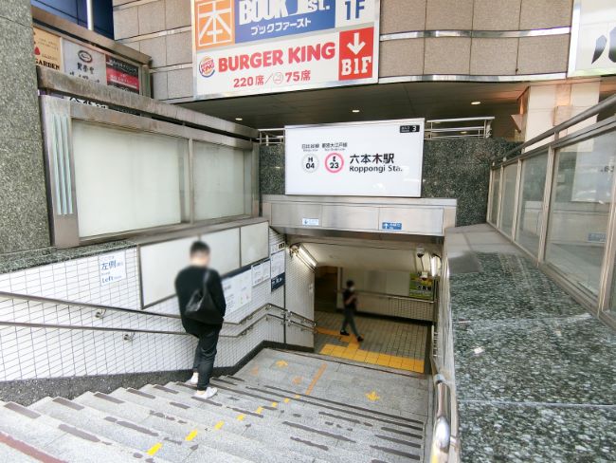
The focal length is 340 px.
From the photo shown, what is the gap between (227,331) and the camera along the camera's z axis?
494cm

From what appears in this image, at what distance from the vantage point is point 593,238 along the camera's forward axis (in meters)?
2.06

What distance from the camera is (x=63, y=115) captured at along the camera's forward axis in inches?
118

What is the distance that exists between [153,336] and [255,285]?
5.88ft

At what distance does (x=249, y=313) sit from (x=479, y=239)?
11.3 feet

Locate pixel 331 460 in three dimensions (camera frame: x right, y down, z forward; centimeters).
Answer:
(17, 165, 245)

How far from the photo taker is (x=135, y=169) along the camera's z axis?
2307 mm

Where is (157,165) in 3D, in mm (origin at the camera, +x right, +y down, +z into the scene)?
(-838, -367, 1898)

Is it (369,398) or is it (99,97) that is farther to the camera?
(369,398)

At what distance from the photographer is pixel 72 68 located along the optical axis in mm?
6035

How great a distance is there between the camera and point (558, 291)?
214cm

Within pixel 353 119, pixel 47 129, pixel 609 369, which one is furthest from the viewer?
pixel 353 119

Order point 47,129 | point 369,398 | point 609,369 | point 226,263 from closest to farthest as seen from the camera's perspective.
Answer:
point 226,263 < point 609,369 < point 47,129 < point 369,398

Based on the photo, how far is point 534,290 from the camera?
2.18 metres

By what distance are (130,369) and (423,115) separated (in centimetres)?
819

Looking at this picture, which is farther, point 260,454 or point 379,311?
point 379,311

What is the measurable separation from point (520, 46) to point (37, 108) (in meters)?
6.39

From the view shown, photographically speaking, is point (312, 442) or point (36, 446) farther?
point (312, 442)

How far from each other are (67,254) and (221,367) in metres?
2.76

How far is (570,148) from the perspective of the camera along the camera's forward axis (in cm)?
229

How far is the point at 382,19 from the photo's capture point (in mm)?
5637

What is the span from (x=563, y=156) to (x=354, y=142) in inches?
122

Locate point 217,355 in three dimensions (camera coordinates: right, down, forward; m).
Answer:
(-1.27, 1.73, 4.77)
